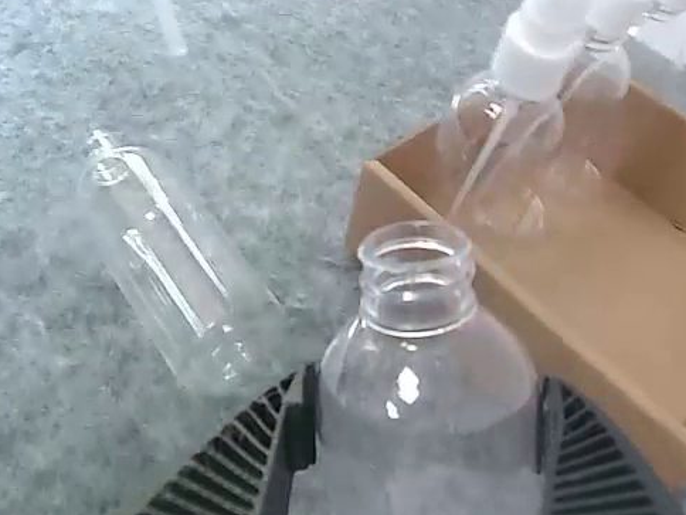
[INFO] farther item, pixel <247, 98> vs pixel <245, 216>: pixel <247, 98>
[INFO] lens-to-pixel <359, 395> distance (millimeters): 121
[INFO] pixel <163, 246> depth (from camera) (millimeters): 265
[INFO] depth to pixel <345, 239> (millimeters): 281
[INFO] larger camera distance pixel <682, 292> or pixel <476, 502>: pixel <682, 292>
